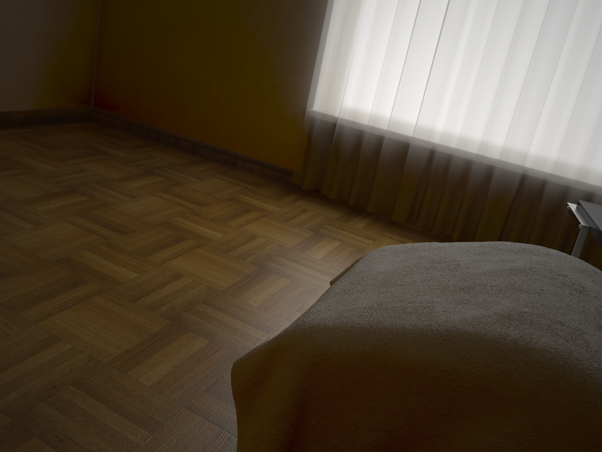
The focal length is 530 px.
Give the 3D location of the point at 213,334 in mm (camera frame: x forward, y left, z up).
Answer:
(1608, 261, -320)

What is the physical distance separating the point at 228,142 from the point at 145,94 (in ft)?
2.34

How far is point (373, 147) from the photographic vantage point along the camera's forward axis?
110 inches

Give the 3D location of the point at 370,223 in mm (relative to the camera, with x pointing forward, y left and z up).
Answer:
(2802, -365, 17)

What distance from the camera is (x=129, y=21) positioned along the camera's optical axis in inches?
133

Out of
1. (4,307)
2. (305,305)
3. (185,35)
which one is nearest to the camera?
(4,307)

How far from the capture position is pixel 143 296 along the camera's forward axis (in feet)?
5.66

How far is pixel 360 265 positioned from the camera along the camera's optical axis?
4.47 feet

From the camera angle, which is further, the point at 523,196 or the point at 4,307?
the point at 523,196

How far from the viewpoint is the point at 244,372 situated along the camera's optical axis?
43.8 inches

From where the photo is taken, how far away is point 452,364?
890 mm

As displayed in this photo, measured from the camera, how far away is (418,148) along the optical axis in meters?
2.65

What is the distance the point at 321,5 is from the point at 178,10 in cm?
98

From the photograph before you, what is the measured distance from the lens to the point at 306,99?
2966 mm

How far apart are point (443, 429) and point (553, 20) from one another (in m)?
2.02

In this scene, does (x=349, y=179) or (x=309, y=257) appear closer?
(x=309, y=257)

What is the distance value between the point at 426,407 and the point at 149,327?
93cm

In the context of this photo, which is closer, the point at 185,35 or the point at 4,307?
the point at 4,307

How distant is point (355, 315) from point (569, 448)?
0.40 metres

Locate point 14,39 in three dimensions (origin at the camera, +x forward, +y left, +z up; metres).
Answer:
(3.01, 1.68, 1.09)

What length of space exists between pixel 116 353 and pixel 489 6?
213 centimetres

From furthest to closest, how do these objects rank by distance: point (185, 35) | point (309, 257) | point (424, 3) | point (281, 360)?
point (185, 35)
point (424, 3)
point (309, 257)
point (281, 360)

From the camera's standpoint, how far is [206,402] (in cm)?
134
